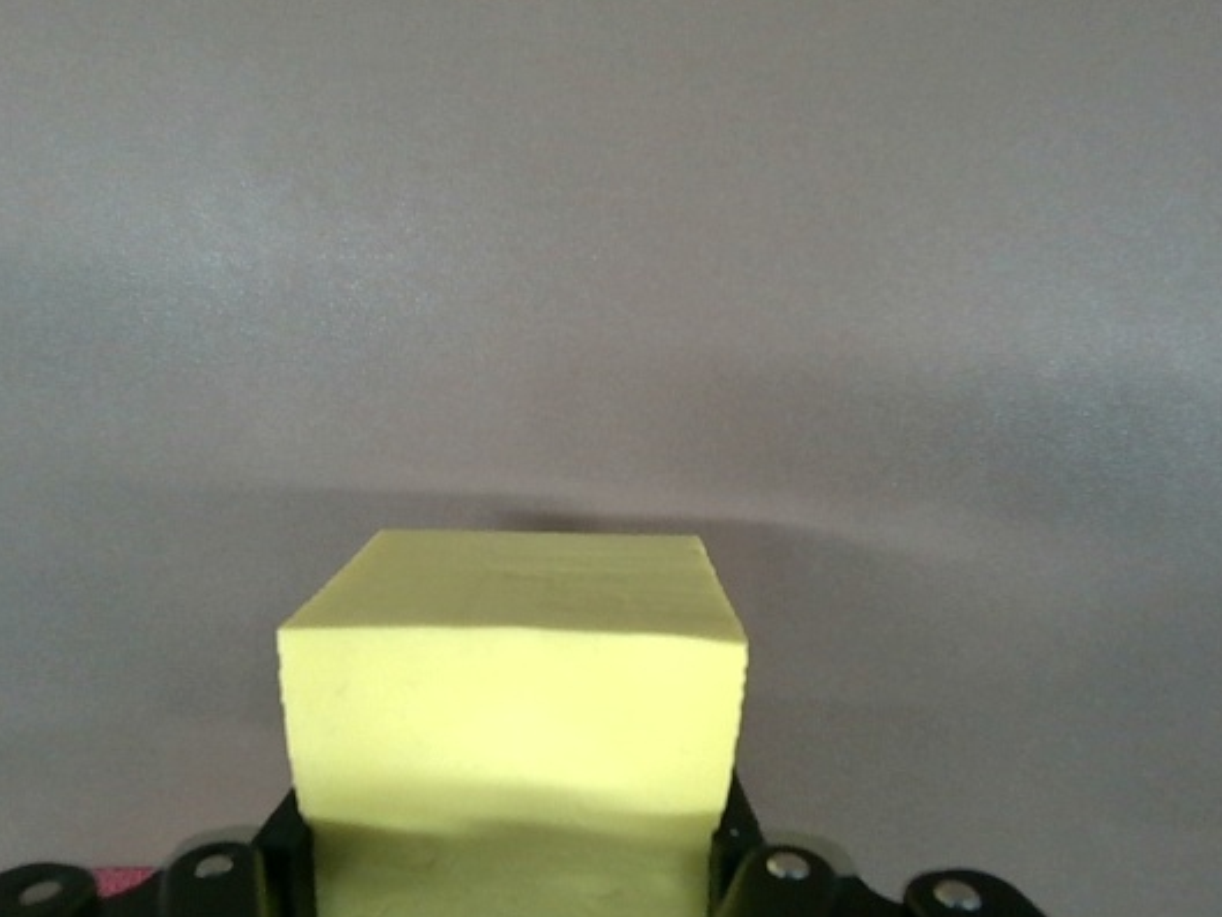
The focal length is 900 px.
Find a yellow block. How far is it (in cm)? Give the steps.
Location: (513, 705)
Endpoints: (294, 774), (728, 774)
Span in pixels = 728 - 294 = 434 px
Real span ≈ 5.9 cm
Distance from the camera = focal length × real span / span in pixels = 900 × 5.9 / 434 = 12.2 cm
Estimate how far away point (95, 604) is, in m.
0.235
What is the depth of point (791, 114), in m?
0.207
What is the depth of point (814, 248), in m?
0.211
